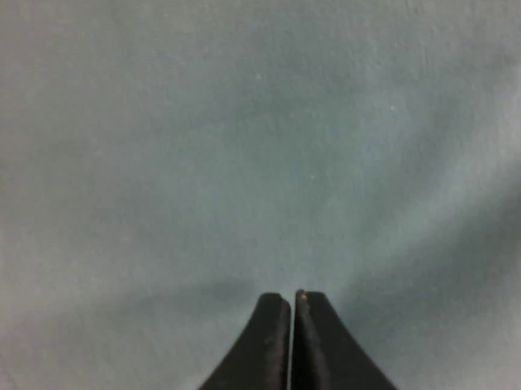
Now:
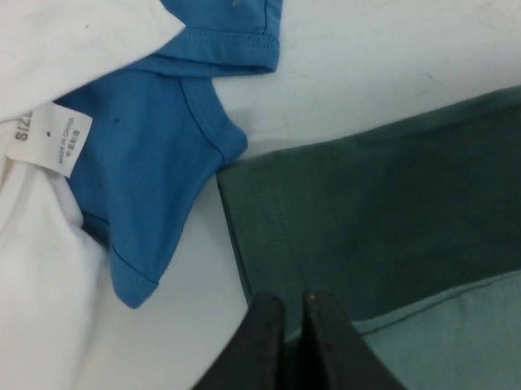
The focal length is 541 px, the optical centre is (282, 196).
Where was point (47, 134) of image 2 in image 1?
out of view
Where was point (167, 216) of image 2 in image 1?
out of view
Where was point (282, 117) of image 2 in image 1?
out of view
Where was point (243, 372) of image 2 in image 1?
on the gripper
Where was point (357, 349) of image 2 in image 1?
on the gripper
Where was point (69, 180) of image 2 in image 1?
out of view
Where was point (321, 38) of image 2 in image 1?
out of view
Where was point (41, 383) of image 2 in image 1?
out of view
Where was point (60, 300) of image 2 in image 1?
out of view
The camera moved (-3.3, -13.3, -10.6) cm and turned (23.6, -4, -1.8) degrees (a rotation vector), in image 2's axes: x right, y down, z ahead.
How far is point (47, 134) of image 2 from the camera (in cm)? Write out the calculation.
Same point in image 1: out of view, so can't triangulate
Estimated depth ≈ 19.4 cm
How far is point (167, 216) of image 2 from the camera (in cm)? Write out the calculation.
Same point in image 1: out of view, so can't triangulate
Estimated depth ≈ 20.7 cm
